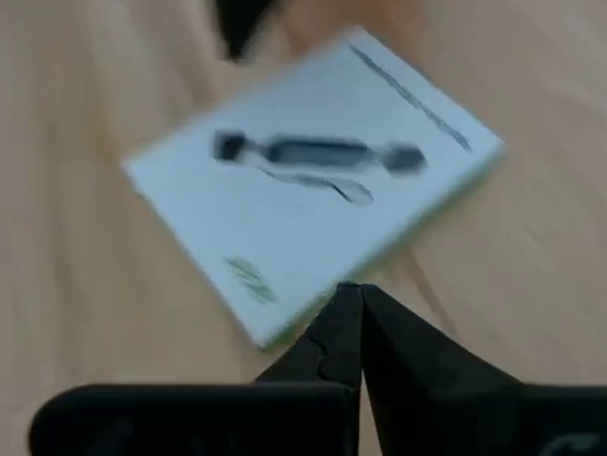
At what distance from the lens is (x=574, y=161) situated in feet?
0.56

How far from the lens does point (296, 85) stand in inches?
7.14

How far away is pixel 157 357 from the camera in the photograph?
0.460 ft

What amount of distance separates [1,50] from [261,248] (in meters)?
0.17

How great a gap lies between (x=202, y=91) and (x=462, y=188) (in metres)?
0.12

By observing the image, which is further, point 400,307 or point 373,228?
point 373,228

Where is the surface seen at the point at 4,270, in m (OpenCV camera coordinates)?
(-0.111, 0.016, 0.154)

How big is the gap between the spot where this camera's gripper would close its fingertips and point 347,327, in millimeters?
32

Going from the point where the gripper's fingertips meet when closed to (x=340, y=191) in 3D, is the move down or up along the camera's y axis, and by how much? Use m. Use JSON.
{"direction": "up", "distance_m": 0.033}

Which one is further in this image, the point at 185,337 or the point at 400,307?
the point at 185,337

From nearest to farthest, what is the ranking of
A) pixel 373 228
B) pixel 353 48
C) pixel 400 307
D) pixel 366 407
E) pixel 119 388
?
pixel 119 388
pixel 400 307
pixel 366 407
pixel 373 228
pixel 353 48

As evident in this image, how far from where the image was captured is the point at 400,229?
0.15 metres

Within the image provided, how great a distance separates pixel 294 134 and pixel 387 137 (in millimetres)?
39

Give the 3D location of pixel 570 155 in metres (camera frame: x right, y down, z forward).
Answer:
(0.116, -0.032, 0.173)

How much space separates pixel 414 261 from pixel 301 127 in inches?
2.81

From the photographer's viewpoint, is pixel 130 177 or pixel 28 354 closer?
pixel 28 354

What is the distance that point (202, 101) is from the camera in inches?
7.39

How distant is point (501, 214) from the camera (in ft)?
0.53

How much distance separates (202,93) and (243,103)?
2.5cm

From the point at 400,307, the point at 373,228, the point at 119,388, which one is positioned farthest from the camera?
the point at 373,228

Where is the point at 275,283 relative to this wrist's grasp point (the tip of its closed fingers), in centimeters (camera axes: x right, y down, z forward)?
(-2.4, 0.0, 3.6)

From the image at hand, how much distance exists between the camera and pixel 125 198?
167mm

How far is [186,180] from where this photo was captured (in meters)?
0.16

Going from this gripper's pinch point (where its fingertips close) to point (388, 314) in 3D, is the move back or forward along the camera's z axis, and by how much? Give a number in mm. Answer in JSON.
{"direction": "back", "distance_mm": 25}

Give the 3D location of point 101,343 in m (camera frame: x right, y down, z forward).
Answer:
(-0.070, 0.040, 0.143)

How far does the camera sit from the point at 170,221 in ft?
0.51

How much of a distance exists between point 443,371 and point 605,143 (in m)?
0.17
